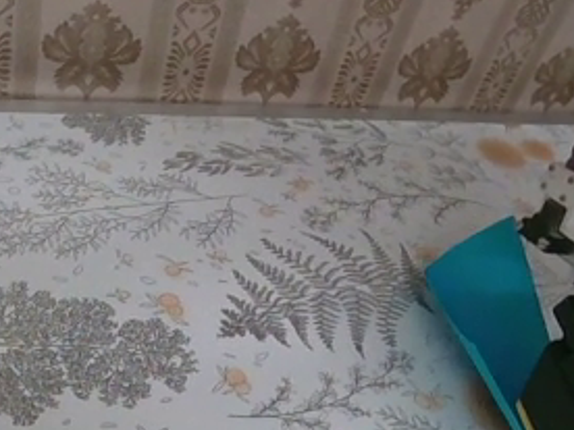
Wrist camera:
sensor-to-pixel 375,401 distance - 17.0 in.
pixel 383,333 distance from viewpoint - 18.6 in.
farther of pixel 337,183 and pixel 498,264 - Pixel 337,183.
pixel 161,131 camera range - 22.1 in.
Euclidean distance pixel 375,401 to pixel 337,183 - 7.4 in.
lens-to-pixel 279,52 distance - 24.8 in.
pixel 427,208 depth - 22.9 in.
